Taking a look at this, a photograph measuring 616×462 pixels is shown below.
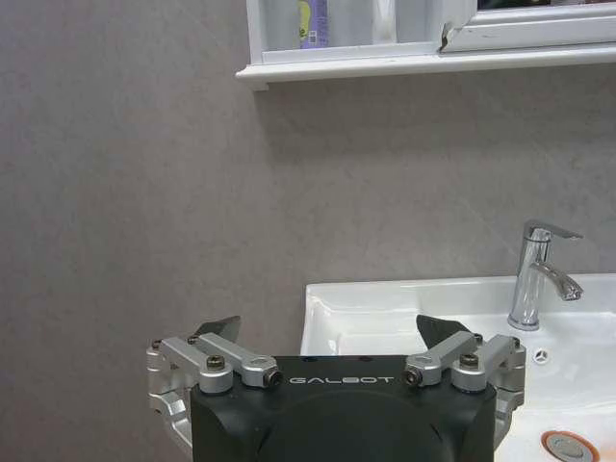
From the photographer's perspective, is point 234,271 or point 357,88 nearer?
point 357,88

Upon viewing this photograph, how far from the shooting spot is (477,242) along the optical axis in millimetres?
716

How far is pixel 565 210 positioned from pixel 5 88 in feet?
3.451

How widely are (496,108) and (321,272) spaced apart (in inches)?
16.98

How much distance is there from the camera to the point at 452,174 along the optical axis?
68.7 cm

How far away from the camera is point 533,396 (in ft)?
2.053

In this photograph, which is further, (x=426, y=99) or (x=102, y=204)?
(x=102, y=204)

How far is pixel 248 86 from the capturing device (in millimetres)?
662

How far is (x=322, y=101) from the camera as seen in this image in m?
0.664

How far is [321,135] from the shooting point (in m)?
0.678

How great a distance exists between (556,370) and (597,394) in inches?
2.67

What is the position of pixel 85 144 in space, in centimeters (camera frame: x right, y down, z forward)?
(-42.0, -17.0, 70.1)

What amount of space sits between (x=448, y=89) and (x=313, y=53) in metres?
0.252

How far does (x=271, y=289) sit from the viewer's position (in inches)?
29.86

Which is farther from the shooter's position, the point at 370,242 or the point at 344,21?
the point at 370,242

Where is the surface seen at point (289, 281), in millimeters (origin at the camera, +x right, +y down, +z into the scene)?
(-41, 91, 752)

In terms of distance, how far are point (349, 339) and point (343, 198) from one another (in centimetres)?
25.6

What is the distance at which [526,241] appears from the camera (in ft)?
2.070

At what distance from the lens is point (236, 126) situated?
0.681 metres

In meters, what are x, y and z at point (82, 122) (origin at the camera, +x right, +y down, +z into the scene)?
(-0.419, -0.208, 0.691)

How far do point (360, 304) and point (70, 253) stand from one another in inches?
23.12
